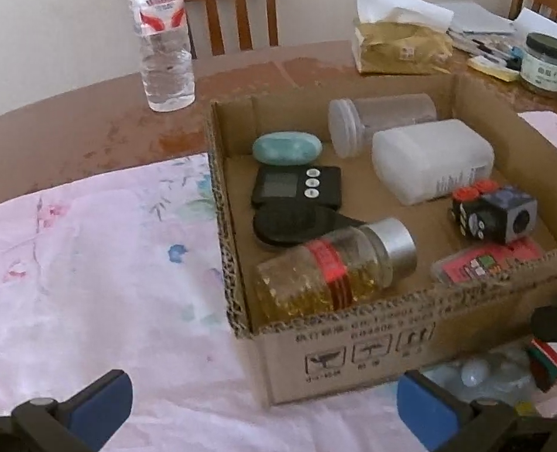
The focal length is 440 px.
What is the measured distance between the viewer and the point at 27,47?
41.78 inches

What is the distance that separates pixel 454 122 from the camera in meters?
0.346

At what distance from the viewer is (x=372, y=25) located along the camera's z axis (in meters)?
0.542

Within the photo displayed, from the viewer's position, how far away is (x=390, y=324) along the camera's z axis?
19.4 centimetres

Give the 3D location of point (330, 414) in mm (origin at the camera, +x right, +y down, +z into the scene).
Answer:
(29, 103, 224)

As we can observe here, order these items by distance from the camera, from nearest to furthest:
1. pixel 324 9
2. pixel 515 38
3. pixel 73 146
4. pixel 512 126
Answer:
pixel 512 126
pixel 73 146
pixel 515 38
pixel 324 9

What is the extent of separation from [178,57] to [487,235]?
385 millimetres

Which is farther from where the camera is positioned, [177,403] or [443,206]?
[443,206]

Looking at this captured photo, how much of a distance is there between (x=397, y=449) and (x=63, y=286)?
260mm

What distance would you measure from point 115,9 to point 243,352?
47.84 inches

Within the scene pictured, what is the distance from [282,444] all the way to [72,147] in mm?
419

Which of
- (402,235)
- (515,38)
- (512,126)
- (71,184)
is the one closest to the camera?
(402,235)

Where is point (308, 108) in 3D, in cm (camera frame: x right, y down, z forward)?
(2.7, -10.6, 38.3)

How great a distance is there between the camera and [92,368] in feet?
0.817

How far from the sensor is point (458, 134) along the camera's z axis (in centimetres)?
32.8

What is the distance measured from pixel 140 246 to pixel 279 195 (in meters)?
0.116

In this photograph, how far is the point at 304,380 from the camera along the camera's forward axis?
0.211 meters

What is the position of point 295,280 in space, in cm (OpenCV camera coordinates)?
(0.9, 2.8, 22.6)

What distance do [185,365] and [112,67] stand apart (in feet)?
3.888

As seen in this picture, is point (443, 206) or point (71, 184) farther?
point (71, 184)

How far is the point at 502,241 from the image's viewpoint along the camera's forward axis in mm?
268

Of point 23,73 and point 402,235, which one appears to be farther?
point 23,73

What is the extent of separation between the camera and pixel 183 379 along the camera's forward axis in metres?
0.244
